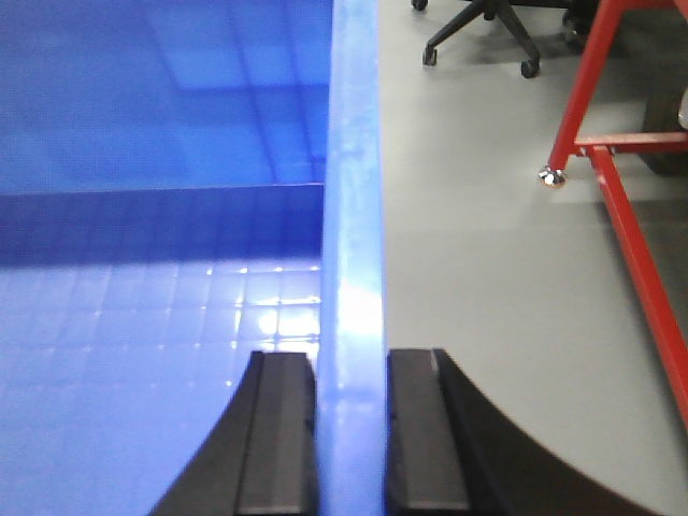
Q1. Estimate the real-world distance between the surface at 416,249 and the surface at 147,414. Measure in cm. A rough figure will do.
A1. 130 centimeters

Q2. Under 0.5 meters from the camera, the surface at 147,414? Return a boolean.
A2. true

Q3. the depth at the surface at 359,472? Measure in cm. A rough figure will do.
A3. 9 centimeters

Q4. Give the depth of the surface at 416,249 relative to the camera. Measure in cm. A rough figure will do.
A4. 153 centimeters

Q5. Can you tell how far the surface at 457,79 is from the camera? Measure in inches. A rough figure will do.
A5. 80 inches

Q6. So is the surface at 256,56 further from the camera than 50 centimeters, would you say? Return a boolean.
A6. false

